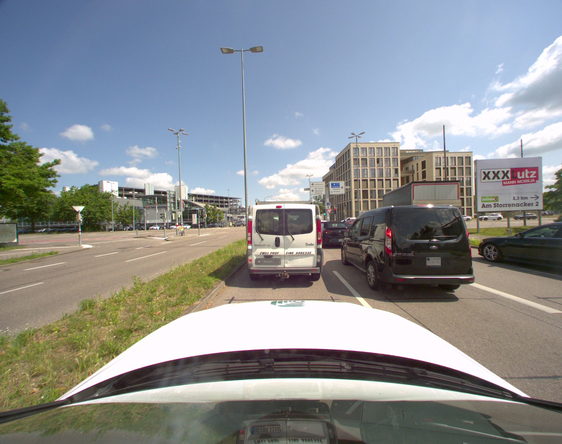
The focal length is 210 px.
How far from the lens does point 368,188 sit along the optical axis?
70.4m

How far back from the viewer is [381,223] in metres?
4.37

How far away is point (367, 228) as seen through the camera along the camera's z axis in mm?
5147

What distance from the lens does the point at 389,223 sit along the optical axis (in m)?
4.14

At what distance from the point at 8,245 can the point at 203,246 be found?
21906 millimetres

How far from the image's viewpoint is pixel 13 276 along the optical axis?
7184 millimetres

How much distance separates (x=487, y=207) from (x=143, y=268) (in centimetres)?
2379

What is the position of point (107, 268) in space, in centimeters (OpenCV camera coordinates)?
(-642, 173, 762)

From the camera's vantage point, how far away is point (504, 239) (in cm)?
704

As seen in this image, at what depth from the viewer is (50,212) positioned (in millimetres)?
55102

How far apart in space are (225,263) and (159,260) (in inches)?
178

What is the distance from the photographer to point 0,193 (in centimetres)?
1816

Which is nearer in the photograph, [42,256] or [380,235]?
[380,235]

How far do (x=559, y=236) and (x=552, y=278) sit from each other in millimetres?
1356

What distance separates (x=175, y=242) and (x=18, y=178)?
49.2ft

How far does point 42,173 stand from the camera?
70.9 feet

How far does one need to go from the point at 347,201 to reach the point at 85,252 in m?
70.7

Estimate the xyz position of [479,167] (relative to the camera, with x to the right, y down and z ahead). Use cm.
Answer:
(1586, -427, 1714)

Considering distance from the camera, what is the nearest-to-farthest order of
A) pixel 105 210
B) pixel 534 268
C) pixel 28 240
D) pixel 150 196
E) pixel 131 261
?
pixel 534 268, pixel 131 261, pixel 28 240, pixel 105 210, pixel 150 196

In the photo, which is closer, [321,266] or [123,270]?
[321,266]

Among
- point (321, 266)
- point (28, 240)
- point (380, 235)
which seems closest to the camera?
point (380, 235)

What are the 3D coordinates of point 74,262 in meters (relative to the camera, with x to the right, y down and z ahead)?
(-9.71, 1.92, 9.70)

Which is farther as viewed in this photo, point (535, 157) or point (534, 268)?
point (535, 157)
